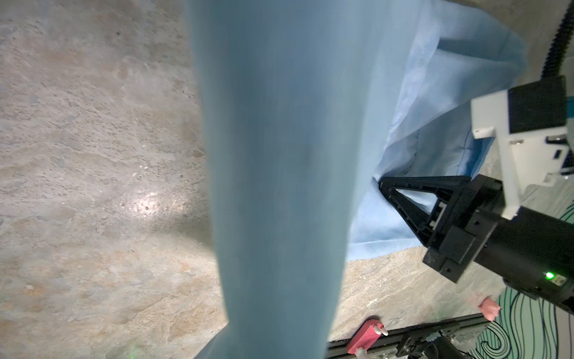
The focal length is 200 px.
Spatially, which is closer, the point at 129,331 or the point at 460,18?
the point at 460,18

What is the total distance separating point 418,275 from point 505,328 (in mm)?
521

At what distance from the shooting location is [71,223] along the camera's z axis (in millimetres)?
160

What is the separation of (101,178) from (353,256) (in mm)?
271

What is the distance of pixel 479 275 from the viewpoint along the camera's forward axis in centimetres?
45.6

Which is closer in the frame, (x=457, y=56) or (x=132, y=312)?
(x=457, y=56)

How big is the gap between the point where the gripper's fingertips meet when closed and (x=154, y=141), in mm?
144

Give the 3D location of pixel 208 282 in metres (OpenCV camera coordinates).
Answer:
(-0.083, 0.102, 0.224)

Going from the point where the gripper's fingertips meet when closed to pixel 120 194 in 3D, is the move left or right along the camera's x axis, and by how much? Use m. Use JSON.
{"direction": "left", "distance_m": 0.132}

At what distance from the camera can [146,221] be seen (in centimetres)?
17.8

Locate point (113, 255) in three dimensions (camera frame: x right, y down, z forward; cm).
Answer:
(-15.2, 5.9, 18.0)

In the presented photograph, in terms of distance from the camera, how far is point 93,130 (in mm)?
143

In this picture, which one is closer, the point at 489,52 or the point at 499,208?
the point at 499,208

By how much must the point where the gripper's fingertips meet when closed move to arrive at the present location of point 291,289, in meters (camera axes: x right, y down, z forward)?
(0.009, 0.044, 0.101)

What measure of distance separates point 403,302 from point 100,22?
53.0 centimetres

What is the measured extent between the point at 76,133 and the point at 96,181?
1.34 inches

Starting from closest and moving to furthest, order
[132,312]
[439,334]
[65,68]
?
[65,68] < [132,312] < [439,334]

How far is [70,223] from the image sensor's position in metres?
0.160

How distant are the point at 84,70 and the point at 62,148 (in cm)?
5.4

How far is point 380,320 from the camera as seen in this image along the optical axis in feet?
1.267

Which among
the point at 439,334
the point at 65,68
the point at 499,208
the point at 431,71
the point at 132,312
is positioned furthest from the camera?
the point at 439,334

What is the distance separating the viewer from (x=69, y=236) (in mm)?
163

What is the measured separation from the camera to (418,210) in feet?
0.711

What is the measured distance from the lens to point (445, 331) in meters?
0.490

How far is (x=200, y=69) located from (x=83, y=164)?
0.108 meters

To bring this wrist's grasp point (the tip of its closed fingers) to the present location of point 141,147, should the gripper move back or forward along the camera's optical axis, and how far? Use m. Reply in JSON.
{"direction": "forward", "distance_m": 0.062}

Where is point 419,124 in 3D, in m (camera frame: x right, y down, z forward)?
(0.137, -0.055, 0.201)
